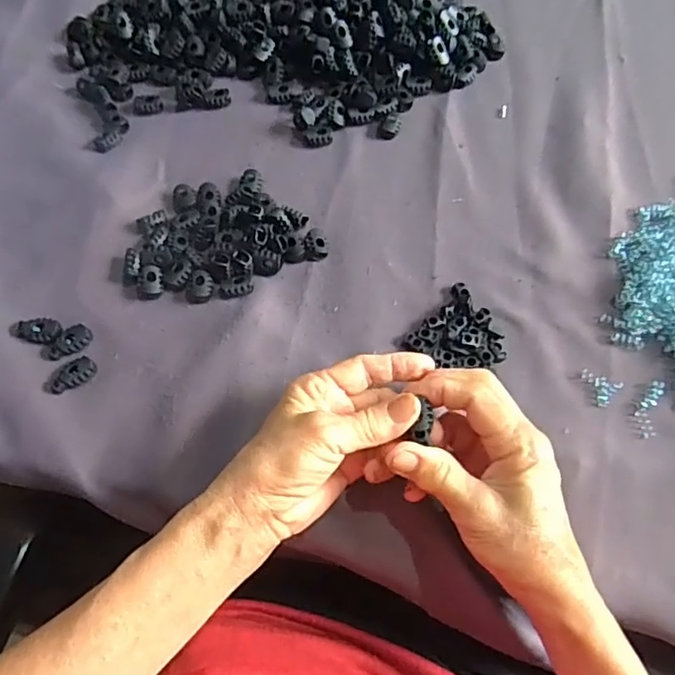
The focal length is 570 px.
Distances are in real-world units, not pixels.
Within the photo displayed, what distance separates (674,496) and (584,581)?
100 mm

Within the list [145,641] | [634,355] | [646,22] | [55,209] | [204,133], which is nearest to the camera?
[145,641]

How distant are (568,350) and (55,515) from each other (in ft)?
1.165

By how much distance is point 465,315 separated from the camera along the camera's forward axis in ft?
1.258

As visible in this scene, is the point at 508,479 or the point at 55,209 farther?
the point at 55,209

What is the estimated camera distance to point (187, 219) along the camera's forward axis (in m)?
0.415

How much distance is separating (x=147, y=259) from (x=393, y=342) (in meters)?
0.180

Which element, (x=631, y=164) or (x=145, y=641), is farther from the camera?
(x=631, y=164)

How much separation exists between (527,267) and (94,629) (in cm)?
34.5

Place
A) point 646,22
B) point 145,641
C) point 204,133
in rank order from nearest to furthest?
1. point 145,641
2. point 204,133
3. point 646,22

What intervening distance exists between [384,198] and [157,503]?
26.7 centimetres

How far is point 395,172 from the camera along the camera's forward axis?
44.4 centimetres

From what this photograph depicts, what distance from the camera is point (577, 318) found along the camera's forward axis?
0.389 metres

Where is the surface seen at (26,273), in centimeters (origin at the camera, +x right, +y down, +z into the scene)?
(-21.7, -4.4, 39.6)

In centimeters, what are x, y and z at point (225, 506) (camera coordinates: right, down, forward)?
(-5.6, 8.4, 28.0)

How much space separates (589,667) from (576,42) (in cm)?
49.7

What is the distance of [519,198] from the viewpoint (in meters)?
0.434

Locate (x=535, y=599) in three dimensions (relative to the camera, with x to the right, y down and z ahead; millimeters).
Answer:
(96, 127, 274)

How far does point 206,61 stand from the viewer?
48.5 cm

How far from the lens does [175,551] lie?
10.85 inches

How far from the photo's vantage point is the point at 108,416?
0.359 m

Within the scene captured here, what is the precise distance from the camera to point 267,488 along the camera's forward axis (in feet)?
0.910

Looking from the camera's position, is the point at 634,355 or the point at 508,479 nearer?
the point at 508,479
